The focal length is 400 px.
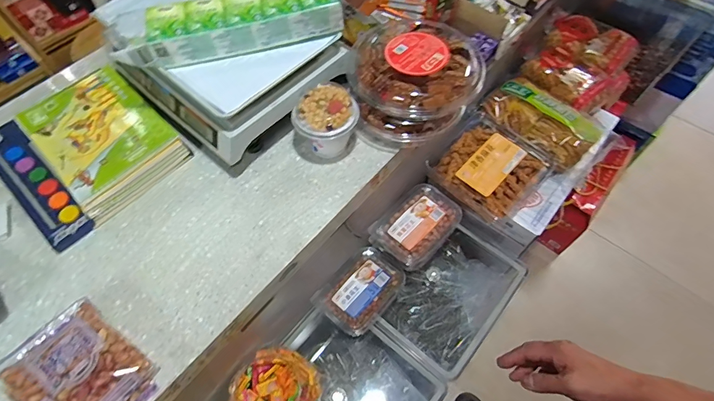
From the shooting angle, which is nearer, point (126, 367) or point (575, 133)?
point (126, 367)

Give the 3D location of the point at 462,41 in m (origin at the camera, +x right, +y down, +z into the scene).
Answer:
(0.167, -0.252, 0.638)

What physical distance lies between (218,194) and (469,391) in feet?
3.78

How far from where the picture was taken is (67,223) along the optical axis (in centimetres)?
57.5

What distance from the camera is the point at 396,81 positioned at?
58.1 cm

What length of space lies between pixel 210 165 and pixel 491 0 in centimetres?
59.7

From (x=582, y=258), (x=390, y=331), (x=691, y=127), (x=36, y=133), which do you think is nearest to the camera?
(x=36, y=133)

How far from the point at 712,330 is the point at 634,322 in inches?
9.69

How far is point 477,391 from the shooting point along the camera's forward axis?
1353 mm

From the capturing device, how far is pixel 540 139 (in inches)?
34.15

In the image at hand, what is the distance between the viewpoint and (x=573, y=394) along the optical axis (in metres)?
0.45

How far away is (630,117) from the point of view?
1.41 m

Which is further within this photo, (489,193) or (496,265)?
(496,265)

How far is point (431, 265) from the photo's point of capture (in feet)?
2.88

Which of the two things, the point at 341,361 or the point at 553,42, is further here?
the point at 553,42

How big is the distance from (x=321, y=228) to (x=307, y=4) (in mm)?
314

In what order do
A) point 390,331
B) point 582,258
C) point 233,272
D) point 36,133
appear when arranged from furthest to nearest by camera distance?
point 582,258 → point 390,331 → point 36,133 → point 233,272

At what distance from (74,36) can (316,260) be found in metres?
1.17

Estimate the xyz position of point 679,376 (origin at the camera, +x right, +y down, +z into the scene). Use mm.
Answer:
(1203, 655, 1500)

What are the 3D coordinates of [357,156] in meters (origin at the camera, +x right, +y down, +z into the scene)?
(0.001, -0.070, 0.637)

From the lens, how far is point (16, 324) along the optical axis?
1.700 feet

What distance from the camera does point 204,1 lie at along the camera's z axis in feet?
1.88

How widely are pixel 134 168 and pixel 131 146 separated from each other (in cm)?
3.6
